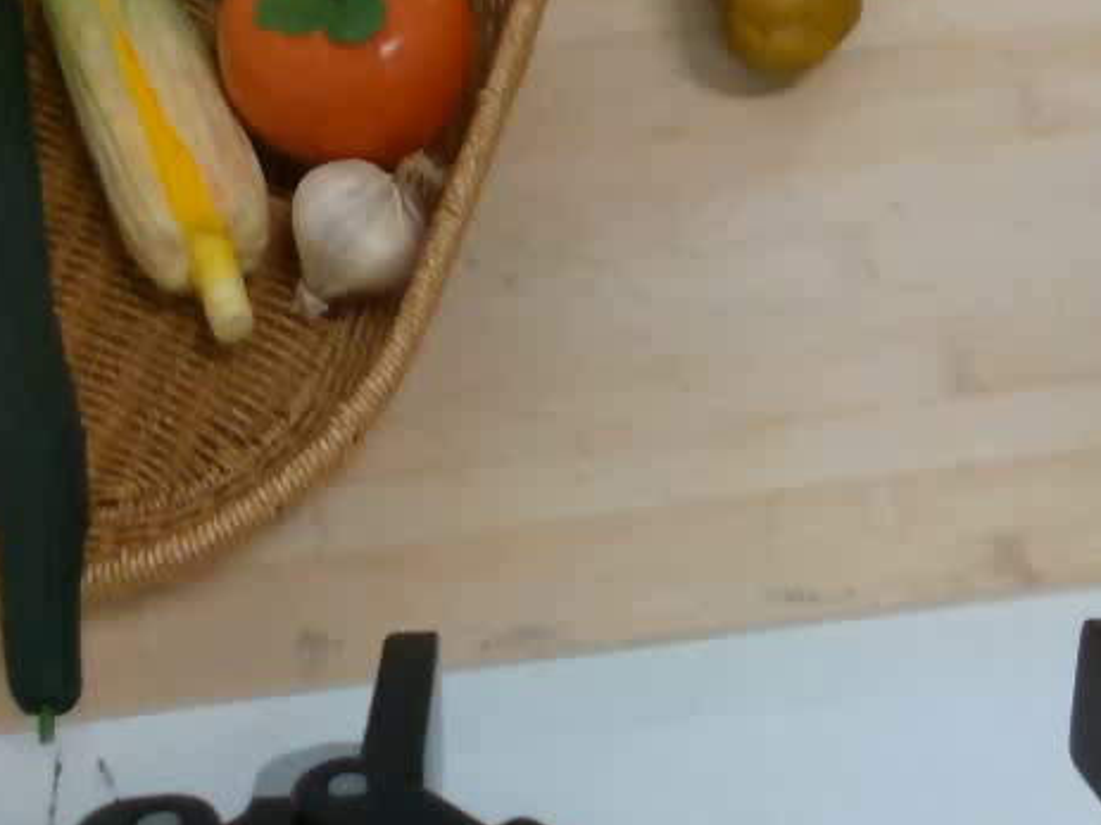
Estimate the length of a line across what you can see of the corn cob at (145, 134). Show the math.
Physical size ≈ 4.8 cm
Endpoints: (93, 154), (224, 104)
Size in pixels = √((224 − 93)² + (154 − 104)²) = 140 px
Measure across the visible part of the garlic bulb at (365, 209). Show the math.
Physical size ≈ 4.5 cm
Endpoints: (364, 162), (369, 295)
Size in pixels = √((369 − 364)² + (295 − 162)²) = 133 px
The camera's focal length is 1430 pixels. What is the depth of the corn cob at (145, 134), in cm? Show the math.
Depth = focal length × physical size ÷ size in pixels = 1430 × 4.8 ÷ 140 = 49.0 cm
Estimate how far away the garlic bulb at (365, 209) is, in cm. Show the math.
Depth = focal length × physical size ÷ size in pixels = 1430 × 4.5 ÷ 133 = 48.4 cm
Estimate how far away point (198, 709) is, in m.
0.487
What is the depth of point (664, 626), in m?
0.487
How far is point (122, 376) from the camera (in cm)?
52.2
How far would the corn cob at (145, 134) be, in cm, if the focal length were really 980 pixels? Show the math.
Depth = focal length × physical size ÷ size in pixels = 980 × 4.8 ÷ 140 = 33.6 cm
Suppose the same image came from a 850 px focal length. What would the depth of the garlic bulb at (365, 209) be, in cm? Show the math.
Depth = focal length × physical size ÷ size in pixels = 850 × 4.5 ÷ 133 = 28.8 cm
